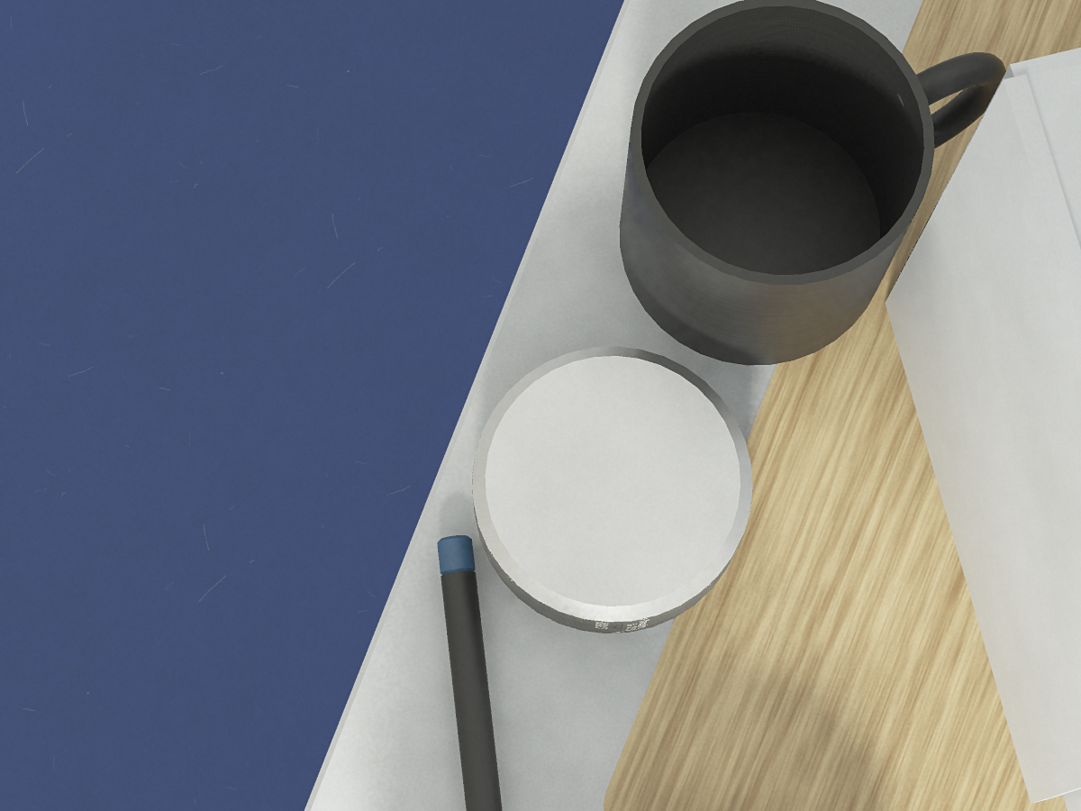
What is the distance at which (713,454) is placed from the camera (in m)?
0.74

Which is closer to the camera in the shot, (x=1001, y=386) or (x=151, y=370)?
(x=1001, y=386)

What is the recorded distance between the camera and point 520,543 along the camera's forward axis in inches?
28.95

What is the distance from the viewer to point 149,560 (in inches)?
67.11

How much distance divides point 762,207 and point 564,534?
0.13 meters

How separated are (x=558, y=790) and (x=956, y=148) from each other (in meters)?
0.24

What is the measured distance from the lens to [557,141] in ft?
5.82

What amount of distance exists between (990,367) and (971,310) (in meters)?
0.02

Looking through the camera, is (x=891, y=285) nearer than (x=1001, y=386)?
No

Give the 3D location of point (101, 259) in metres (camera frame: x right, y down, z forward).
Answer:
(-0.313, -0.104, 1.753)

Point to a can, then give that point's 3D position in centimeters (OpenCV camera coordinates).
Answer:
(611, 489), at (2.1, 2.5, 73.9)

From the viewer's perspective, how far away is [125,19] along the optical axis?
179.3cm

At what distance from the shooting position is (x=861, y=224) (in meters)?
0.79

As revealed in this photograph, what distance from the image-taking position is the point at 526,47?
70.44 inches

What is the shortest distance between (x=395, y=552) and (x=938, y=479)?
96.3 centimetres

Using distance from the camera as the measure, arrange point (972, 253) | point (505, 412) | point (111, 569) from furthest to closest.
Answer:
1. point (111, 569)
2. point (505, 412)
3. point (972, 253)

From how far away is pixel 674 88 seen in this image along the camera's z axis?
2.439ft

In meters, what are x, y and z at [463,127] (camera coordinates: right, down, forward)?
(-0.056, -0.201, 1.775)
